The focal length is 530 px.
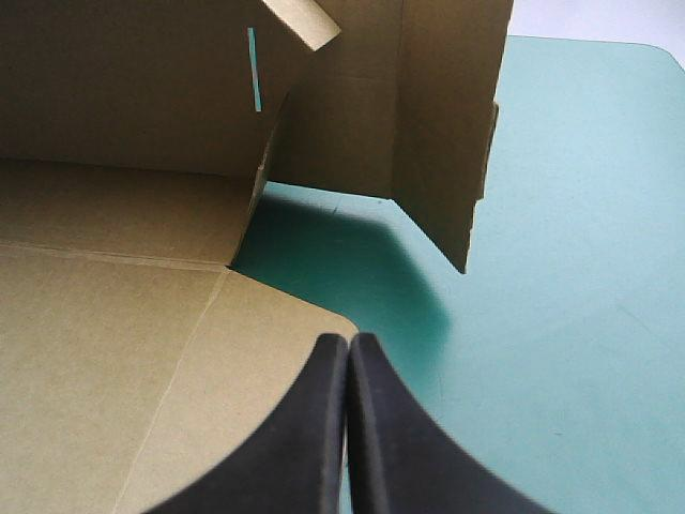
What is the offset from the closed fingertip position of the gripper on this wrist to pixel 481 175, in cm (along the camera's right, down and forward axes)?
(7.3, -6.2, 16.0)

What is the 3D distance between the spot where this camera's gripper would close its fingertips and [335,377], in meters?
0.026

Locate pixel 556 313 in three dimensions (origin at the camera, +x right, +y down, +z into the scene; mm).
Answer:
(138, 52, 340)

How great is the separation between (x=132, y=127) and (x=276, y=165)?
0.110 m

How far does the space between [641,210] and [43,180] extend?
47.6 cm

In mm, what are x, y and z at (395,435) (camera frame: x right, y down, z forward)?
(8, 30, 79)

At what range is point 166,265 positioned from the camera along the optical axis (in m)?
0.359

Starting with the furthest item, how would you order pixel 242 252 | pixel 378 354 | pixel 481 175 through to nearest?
pixel 242 252, pixel 481 175, pixel 378 354

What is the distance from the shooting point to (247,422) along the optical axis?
0.274 metres

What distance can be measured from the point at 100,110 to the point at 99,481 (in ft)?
0.839

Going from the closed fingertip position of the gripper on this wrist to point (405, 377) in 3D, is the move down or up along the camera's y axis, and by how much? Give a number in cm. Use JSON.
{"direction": "down", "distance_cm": 5.0}

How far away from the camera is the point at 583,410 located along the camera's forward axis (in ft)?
0.947

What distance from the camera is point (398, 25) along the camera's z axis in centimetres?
30.5

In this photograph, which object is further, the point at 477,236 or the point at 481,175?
the point at 477,236

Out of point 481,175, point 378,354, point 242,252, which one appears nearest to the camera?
point 378,354

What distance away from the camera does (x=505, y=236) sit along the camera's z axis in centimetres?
39.5

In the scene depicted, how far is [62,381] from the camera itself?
29.0 cm

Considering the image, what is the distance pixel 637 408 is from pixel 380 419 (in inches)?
10.57

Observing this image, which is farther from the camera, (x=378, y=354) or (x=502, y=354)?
(x=502, y=354)

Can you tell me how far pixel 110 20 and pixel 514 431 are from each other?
0.337m

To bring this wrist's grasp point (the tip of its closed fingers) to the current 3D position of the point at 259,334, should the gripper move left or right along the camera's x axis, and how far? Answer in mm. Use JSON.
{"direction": "left", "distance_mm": 50}

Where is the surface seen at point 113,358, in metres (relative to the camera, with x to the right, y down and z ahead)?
(-0.129, 0.072, 0.302)

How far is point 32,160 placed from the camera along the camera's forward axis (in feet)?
1.448

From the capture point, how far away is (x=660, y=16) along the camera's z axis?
0.779 meters

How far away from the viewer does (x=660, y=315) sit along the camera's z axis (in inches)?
13.50

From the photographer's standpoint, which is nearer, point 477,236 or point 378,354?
point 378,354

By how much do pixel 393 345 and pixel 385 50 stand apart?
0.177 m
